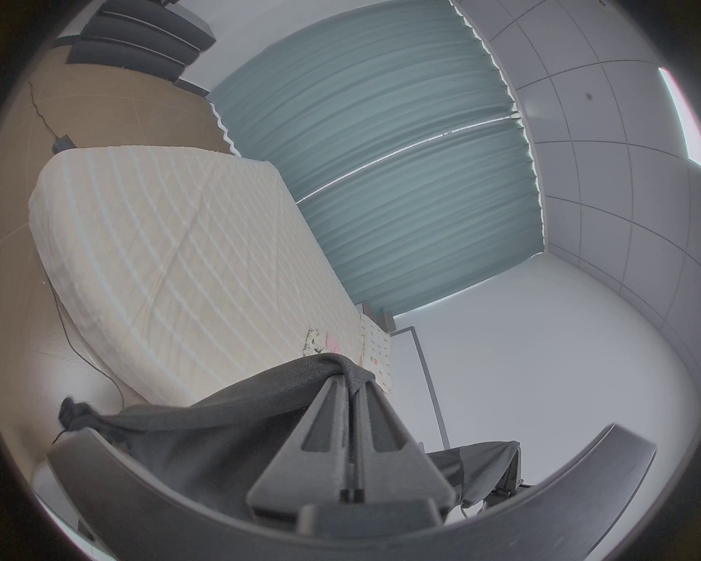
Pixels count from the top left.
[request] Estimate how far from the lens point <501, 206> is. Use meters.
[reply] Somewhere near 1.636m.
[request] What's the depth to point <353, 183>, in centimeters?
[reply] About 167.0cm from the camera.
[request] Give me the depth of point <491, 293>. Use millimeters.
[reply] I'd say 1818mm.
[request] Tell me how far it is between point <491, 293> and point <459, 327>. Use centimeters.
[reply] Estimated: 60.7cm.
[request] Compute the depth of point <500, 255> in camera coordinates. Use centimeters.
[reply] Estimated at 188.9cm.
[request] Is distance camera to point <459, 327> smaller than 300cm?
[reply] Yes
